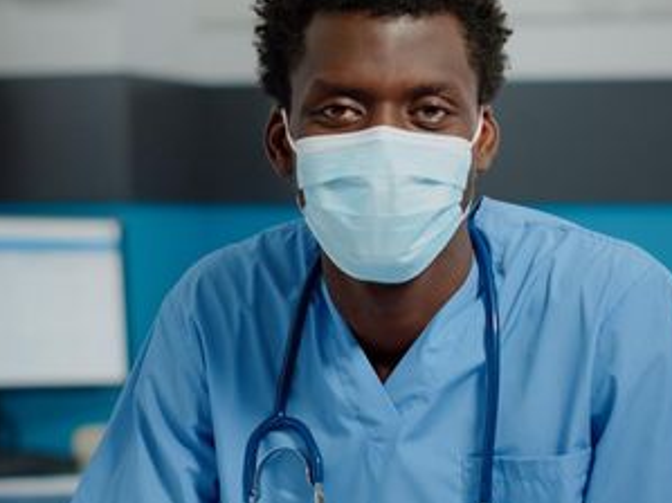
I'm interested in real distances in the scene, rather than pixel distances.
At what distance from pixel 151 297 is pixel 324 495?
1.81 meters

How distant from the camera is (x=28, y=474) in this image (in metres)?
2.78

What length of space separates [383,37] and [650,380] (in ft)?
1.08

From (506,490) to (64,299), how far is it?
1.59m

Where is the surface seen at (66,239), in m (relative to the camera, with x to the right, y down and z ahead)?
(-0.41, -0.02, 2.99)

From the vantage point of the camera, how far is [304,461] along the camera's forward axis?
1518mm

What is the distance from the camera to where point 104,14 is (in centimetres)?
329

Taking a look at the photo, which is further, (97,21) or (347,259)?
(97,21)

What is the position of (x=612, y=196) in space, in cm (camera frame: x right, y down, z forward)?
(45, -9, 319)

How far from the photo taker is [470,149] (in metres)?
1.49

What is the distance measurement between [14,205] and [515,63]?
0.86 metres

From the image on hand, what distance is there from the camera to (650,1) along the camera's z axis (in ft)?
10.4

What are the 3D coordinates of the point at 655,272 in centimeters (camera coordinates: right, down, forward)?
(25, 2, 154)

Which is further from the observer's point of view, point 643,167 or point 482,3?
point 643,167

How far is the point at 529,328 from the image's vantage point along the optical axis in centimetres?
154

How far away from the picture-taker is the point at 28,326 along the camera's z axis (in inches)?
116

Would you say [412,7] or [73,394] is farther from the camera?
[73,394]

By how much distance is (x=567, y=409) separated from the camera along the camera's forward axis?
4.92ft

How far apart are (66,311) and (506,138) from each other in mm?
780

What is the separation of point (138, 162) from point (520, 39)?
0.66 meters

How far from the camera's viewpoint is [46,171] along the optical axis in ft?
10.7
